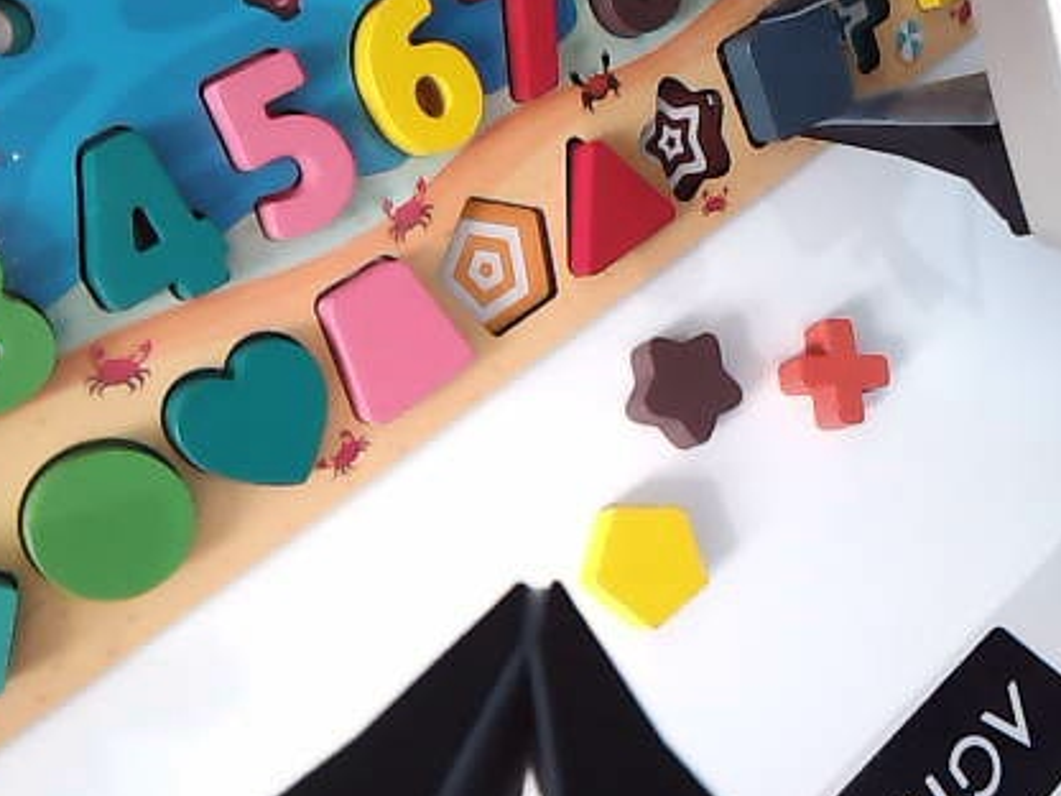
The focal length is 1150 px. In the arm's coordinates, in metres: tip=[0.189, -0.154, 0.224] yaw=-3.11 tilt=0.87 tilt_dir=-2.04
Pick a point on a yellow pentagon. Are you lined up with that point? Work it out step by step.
Yellow pentagon: pixel (641, 567)
Where the gripper would land if it went straight down: (275, 700)
Offset right in the image ~ 0.093 m
Offset up in the image ~ 0.035 m
Image right, in the arm's axes = (cos(yaw), sin(yaw)) = (cos(-3.11), sin(-3.11)) = (-1.000, -0.032)
Image up, in the arm's axes = (-sin(yaw), cos(yaw)) = (0.032, -1.000)
Move = offset right * image right + offset up * image up = 0.093 * (-1.000, -0.032) + 0.035 * (0.032, -1.000) = (-0.092, -0.038) m
New position = tip + move = (0.189, -0.154) + (-0.092, -0.038) = (0.097, -0.192) m
Length of the move = sqrt((-0.092)**2 + (-0.038)**2) = 0.100 m
Lined up (within 0.02 m)? 0.100 >= 0.02, so no
